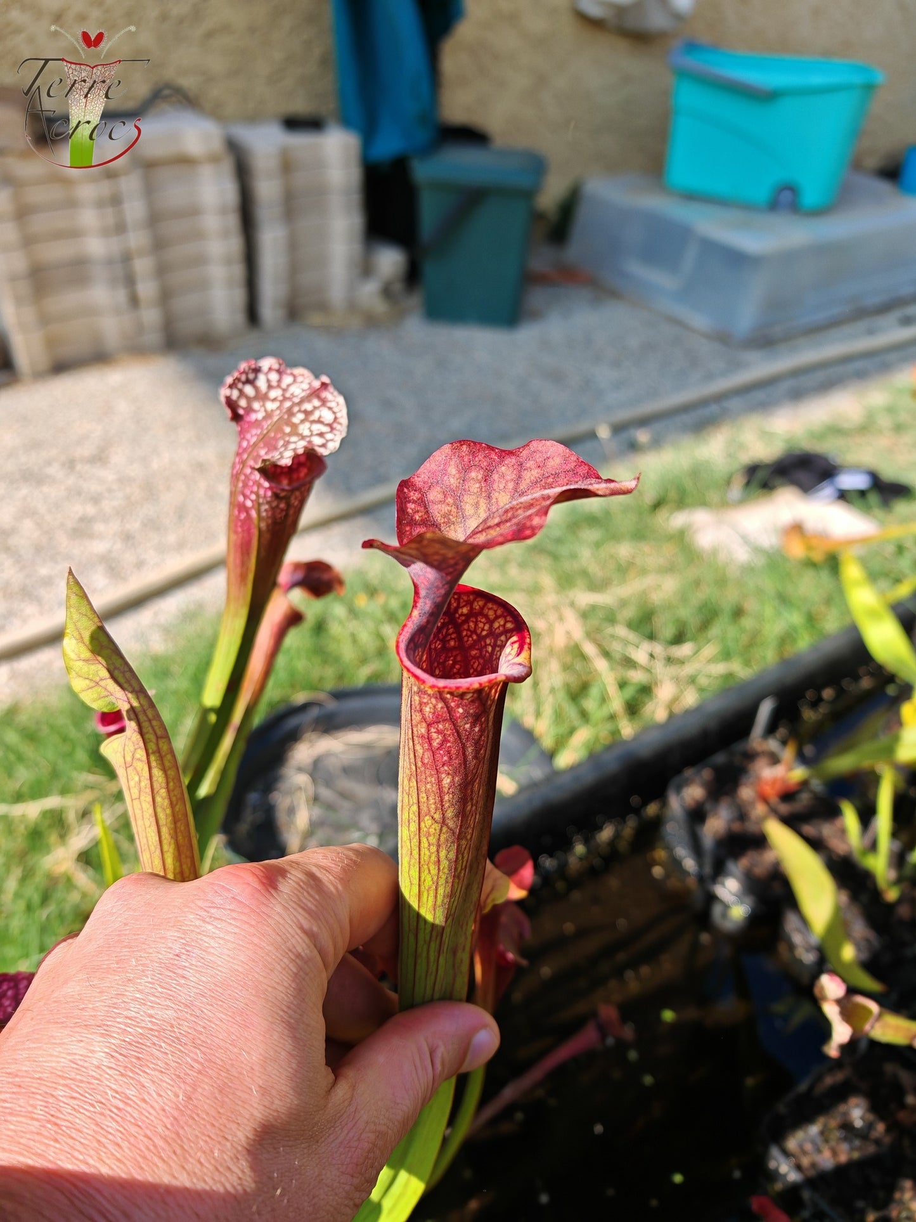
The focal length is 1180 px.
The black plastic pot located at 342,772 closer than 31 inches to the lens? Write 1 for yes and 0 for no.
0
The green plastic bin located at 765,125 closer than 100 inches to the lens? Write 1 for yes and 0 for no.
1
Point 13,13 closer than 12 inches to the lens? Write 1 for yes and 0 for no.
0
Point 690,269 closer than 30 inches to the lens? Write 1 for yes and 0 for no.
0
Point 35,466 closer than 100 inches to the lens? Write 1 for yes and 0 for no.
1
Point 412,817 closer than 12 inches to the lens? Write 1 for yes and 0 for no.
0
